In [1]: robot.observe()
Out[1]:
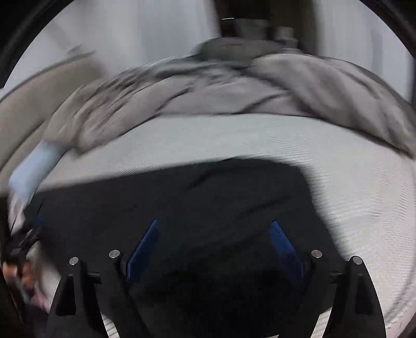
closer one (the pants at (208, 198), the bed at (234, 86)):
the pants
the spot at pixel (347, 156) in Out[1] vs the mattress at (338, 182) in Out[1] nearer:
the mattress at (338, 182) in Out[1]
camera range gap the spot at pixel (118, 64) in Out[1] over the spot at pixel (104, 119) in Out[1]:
66 centimetres
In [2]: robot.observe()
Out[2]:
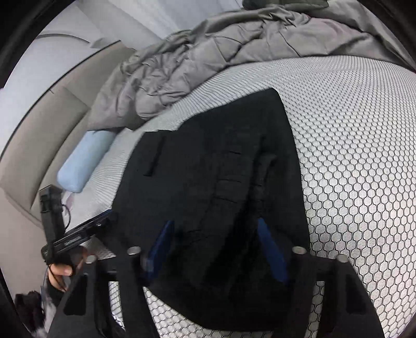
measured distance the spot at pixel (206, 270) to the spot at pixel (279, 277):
6 centimetres
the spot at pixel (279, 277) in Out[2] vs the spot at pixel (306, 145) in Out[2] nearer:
the spot at pixel (279, 277) in Out[2]
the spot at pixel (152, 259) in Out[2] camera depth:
7 centimetres
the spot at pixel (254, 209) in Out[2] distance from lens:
13 centimetres
